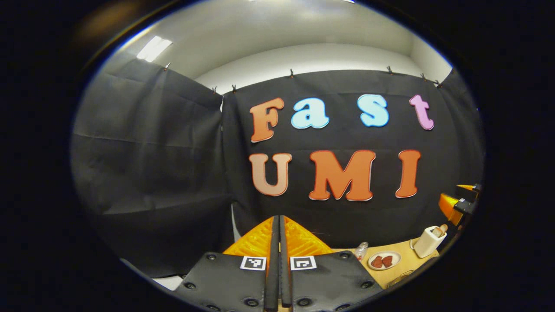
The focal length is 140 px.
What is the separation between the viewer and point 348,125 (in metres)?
0.68

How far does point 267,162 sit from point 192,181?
534 millimetres

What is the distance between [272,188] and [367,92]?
95.8 cm

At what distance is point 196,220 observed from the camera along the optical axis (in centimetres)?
70.3

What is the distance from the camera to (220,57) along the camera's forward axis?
1632 mm

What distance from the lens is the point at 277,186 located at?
896mm

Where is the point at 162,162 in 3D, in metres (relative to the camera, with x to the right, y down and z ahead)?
(-0.633, 0.036, 0.577)

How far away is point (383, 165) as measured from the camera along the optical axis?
1.804 ft

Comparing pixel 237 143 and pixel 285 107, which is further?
pixel 237 143

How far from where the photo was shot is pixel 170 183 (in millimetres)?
598

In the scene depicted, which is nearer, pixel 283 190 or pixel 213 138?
pixel 283 190

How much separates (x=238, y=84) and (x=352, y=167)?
1.40 meters

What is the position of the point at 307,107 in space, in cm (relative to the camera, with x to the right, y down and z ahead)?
(19.5, -36.2, 83.1)

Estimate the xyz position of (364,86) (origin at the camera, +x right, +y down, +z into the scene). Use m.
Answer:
(0.550, -0.507, 0.642)

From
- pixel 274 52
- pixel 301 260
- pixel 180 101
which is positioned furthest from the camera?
pixel 274 52

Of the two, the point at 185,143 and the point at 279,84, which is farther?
the point at 279,84

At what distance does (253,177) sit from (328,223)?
64.8 centimetres

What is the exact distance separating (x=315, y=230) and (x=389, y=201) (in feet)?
1.56

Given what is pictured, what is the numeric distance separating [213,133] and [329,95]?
95.0cm

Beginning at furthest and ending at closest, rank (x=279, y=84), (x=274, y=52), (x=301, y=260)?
1. (x=274, y=52)
2. (x=279, y=84)
3. (x=301, y=260)

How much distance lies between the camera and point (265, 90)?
107.0 cm

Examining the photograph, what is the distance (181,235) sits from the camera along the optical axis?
21.85 inches

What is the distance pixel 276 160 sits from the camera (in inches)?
35.66
